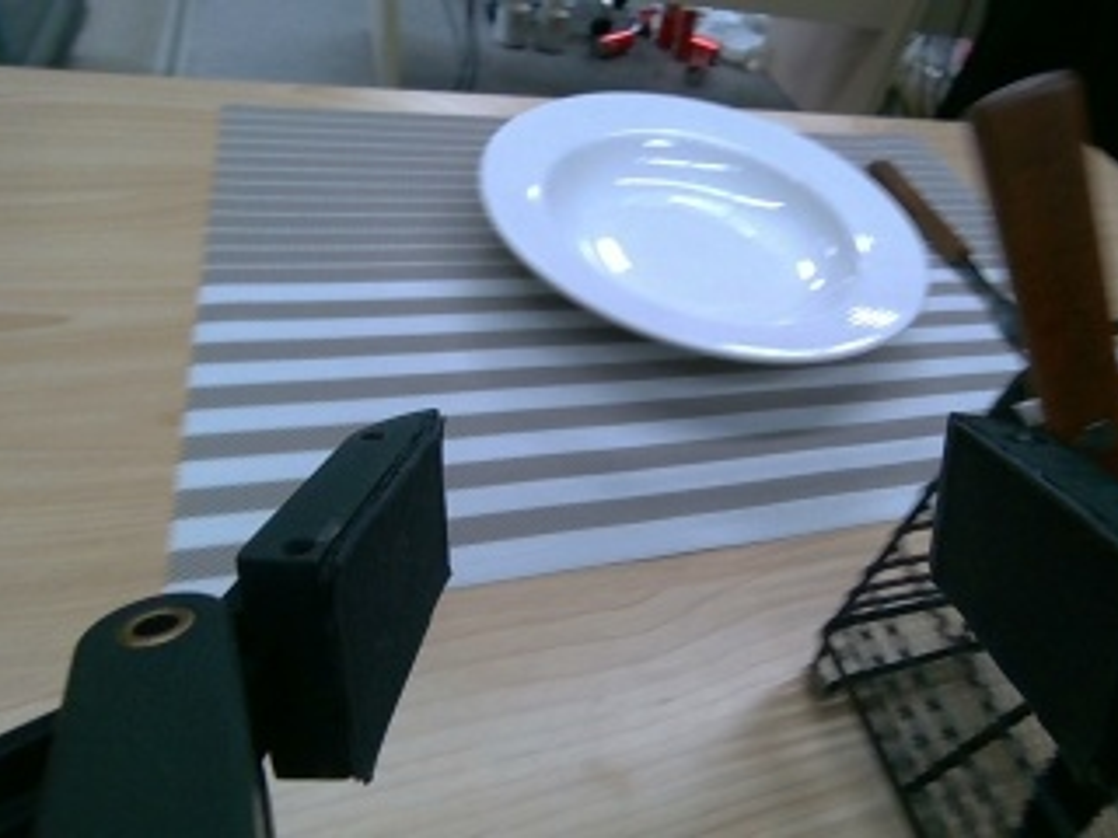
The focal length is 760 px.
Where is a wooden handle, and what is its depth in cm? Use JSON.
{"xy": [1028, 116], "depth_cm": 11.8}
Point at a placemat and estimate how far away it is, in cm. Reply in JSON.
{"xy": [637, 448], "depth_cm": 28.8}
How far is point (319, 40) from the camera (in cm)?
191.1
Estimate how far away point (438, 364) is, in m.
0.297
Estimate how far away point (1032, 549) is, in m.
0.083
